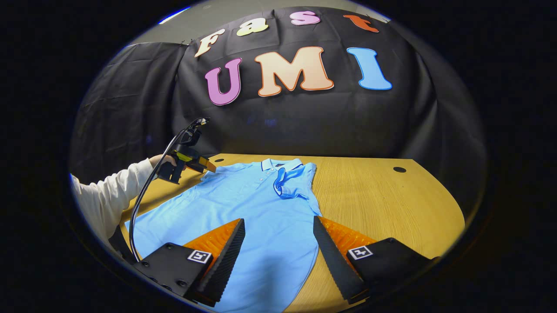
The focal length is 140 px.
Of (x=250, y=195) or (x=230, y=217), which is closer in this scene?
(x=230, y=217)

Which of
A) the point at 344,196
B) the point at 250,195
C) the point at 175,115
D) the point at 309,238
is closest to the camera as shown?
the point at 309,238

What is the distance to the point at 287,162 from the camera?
1.884 ft

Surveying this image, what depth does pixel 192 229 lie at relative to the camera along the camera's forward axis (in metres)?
0.221

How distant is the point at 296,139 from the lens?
26.17 inches

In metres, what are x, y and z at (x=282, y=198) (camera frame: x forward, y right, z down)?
(0.336, 0.008, 0.107)

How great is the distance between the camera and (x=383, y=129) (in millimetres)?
498

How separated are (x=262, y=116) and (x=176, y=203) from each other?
57.8cm

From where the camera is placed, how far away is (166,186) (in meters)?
0.412

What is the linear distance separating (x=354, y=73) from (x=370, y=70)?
9.6 cm

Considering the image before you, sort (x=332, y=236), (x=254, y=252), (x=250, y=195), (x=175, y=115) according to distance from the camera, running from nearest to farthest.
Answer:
1. (x=332, y=236)
2. (x=254, y=252)
3. (x=250, y=195)
4. (x=175, y=115)

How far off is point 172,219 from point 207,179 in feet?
0.825

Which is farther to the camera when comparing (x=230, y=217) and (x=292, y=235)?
(x=230, y=217)

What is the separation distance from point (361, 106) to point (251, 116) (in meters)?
0.545

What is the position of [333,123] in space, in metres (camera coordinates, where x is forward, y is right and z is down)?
(0.575, 0.248, -0.187)

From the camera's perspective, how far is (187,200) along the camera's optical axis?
1.074 ft

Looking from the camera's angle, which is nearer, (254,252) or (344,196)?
(254,252)

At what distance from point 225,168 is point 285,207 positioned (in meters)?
0.386

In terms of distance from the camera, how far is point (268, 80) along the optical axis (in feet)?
1.910

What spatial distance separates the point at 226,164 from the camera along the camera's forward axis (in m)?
0.638

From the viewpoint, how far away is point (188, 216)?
0.260m

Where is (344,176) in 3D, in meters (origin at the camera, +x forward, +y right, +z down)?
(0.414, 0.214, 0.059)

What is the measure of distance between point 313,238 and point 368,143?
554mm
